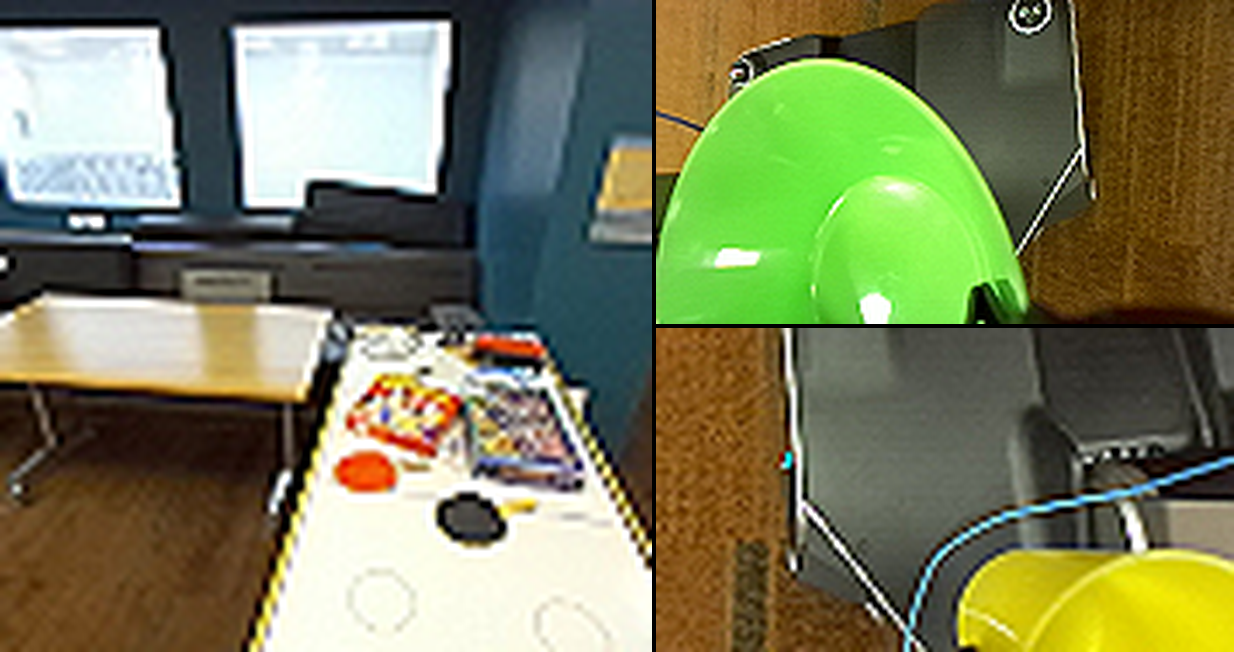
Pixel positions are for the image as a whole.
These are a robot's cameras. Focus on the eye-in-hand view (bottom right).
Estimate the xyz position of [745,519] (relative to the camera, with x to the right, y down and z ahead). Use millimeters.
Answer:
(-278, 42, 664)

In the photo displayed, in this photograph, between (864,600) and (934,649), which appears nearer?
(934,649)

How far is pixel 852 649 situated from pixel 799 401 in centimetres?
43.7

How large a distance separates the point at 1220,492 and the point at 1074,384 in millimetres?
190

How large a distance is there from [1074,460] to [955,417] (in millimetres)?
104

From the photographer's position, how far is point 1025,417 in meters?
0.435

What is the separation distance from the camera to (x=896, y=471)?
411 mm

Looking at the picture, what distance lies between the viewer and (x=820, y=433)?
40.1cm

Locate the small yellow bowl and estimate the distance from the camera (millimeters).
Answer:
(1150,616), 174 millimeters

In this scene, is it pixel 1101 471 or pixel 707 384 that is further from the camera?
pixel 707 384

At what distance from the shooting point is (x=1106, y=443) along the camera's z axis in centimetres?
49.6

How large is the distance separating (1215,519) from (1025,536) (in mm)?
142

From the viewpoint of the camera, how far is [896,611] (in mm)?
404

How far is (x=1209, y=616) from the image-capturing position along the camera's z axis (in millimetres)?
159

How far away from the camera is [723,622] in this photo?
0.664m

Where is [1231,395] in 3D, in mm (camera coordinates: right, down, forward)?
(285, -96, 514)

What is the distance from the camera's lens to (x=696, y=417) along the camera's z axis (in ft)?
2.101

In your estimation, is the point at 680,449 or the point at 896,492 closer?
the point at 896,492
